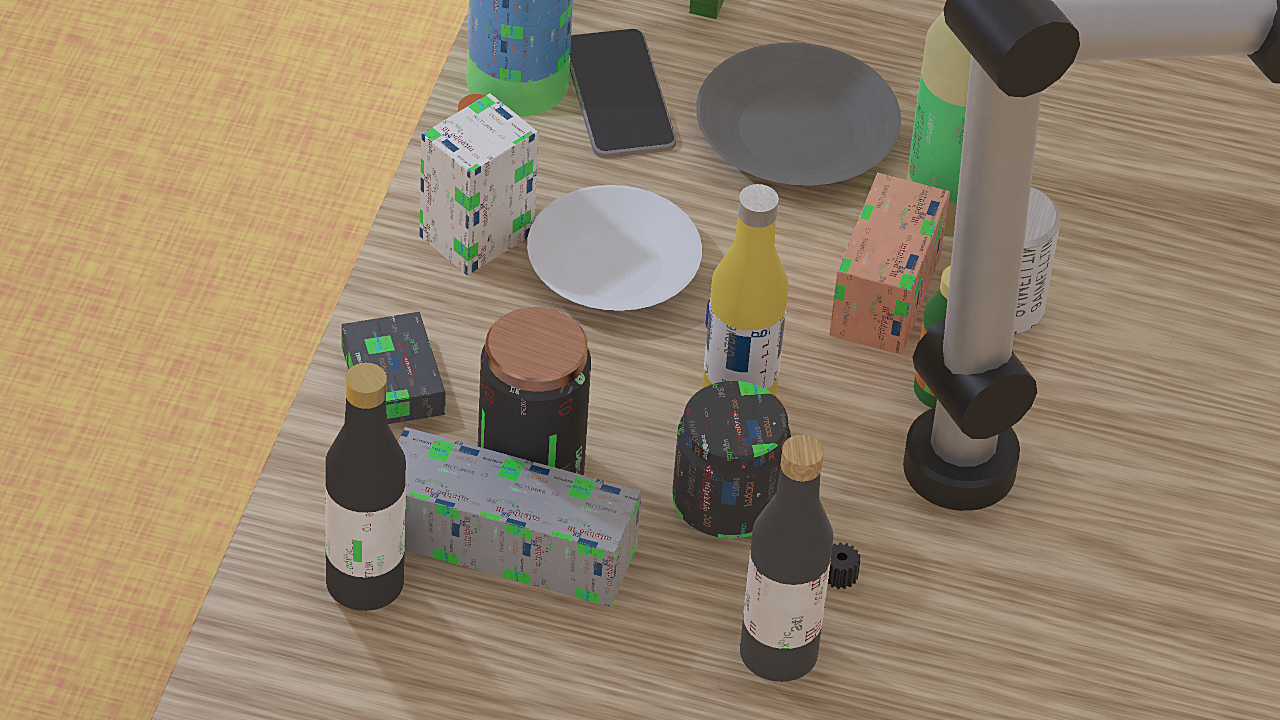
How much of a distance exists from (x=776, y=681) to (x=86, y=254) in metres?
1.451

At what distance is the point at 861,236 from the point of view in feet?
11.210

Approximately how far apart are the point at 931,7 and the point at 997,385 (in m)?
0.596

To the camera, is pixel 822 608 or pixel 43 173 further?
pixel 43 173

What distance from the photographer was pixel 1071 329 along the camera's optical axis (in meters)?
3.464

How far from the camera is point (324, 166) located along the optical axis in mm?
4534

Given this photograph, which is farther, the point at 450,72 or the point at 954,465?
the point at 450,72

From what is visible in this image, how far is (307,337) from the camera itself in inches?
171.77

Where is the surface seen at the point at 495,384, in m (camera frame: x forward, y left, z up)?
(3.211, 0.110, -0.019)

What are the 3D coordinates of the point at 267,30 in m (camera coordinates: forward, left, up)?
(4.674, 0.413, 0.365)

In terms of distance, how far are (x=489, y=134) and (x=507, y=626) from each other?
432 millimetres

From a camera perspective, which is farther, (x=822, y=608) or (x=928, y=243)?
(x=928, y=243)

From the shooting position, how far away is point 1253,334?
11.387 ft

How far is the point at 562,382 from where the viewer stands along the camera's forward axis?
320.1 centimetres

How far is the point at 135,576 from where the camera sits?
4134 millimetres

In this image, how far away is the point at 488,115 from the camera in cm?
342.8

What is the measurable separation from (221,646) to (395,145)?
56.74 inches
